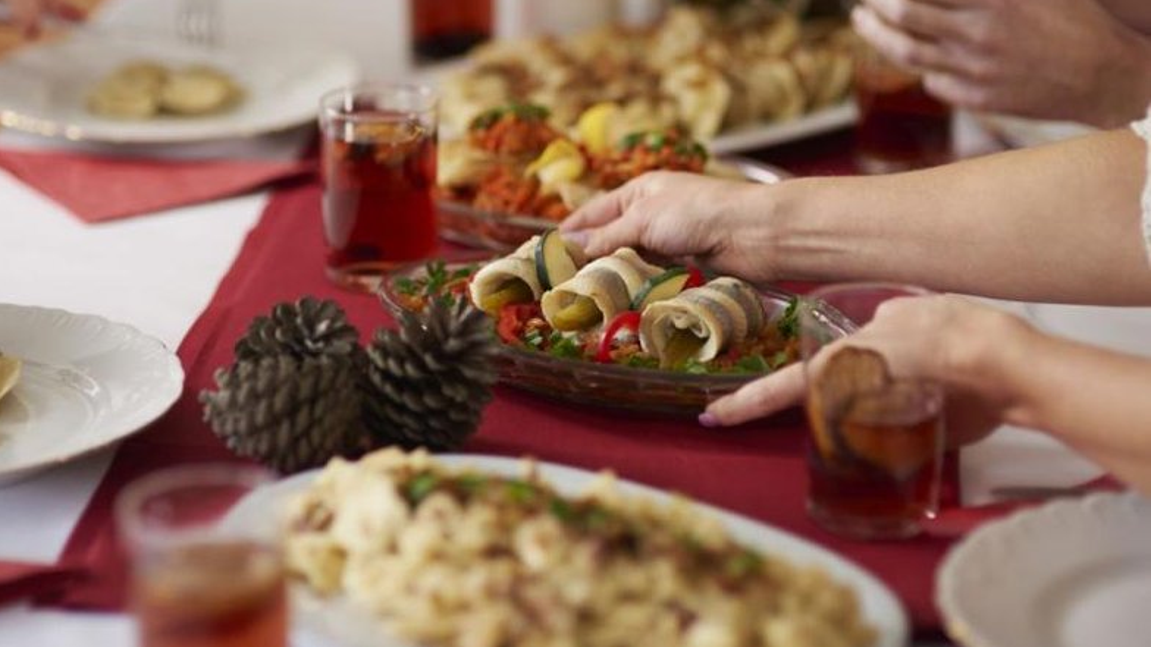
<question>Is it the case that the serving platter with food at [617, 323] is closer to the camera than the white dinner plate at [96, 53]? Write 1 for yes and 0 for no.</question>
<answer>1</answer>
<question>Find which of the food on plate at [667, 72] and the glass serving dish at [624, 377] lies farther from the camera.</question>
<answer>food on plate</answer>
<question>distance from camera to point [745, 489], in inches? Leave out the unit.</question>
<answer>60.2</answer>
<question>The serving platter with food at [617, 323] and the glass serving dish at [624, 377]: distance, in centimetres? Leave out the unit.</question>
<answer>4.7</answer>
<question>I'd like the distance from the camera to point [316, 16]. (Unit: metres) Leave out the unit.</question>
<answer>2.491</answer>
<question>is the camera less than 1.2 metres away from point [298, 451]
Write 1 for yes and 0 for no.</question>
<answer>0</answer>
